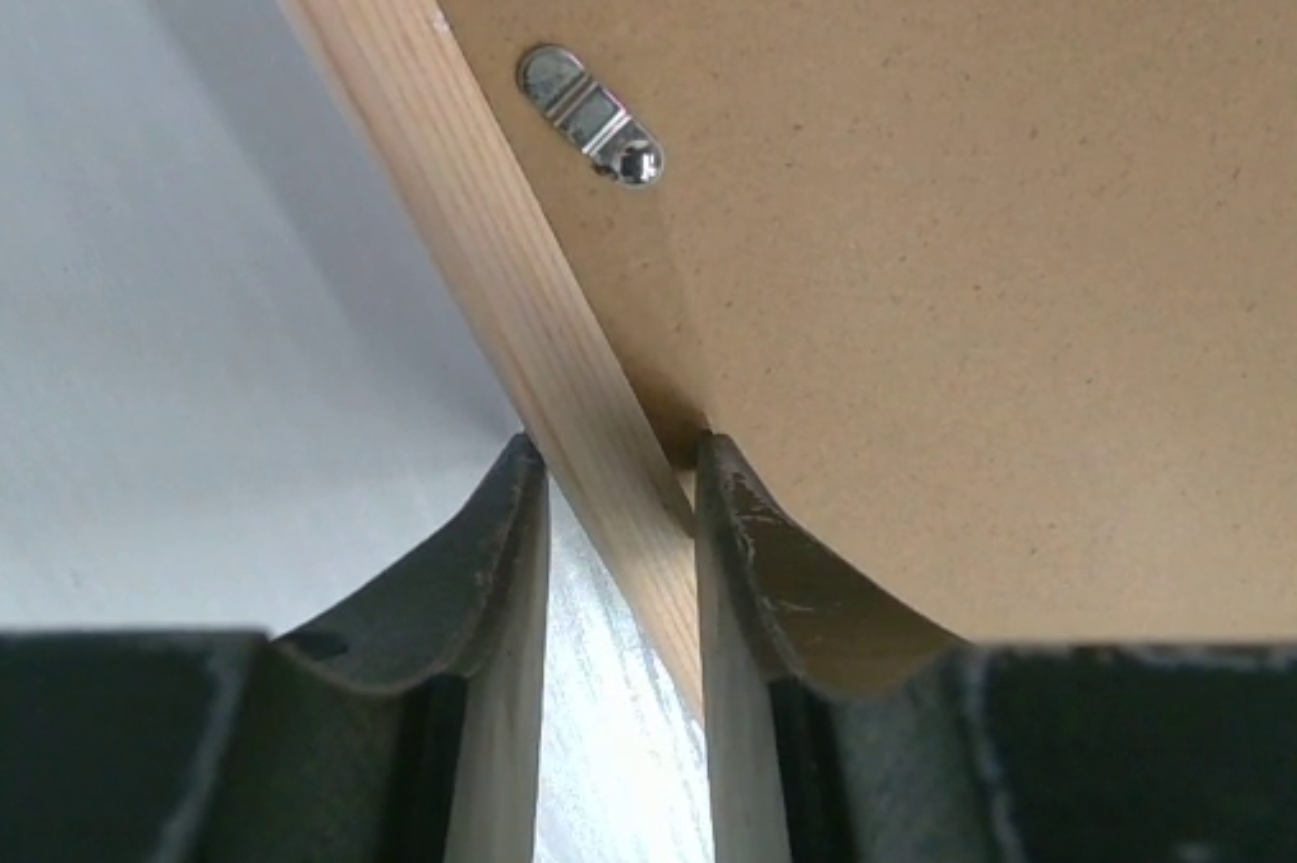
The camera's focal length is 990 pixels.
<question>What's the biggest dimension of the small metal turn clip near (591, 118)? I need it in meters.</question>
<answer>0.025 m</answer>
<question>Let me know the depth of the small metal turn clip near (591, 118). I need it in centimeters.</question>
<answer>13.2 cm</answer>
